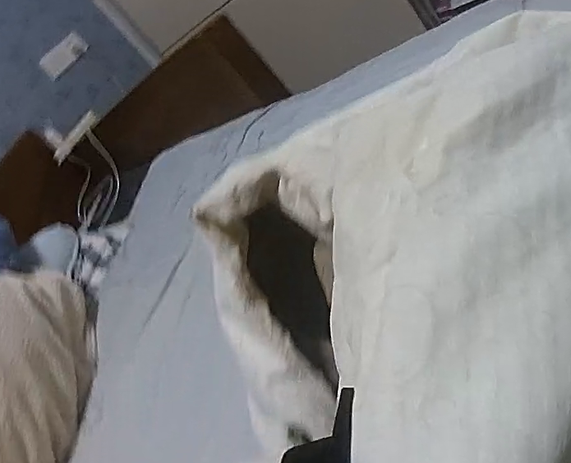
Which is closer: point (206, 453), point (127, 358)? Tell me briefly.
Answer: Point (206, 453) is closer.
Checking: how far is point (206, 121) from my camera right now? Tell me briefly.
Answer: 105.8 cm or so.
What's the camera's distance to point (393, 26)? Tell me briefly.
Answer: Looks like 121.4 cm.
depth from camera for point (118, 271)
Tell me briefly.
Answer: Close to 95.7 cm.
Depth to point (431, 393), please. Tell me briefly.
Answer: 7.9 cm.
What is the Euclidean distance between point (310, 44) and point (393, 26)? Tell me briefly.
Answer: About 24.9 cm apart.
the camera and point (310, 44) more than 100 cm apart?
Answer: Yes
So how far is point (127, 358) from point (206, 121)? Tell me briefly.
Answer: I'd say 56.2 cm.
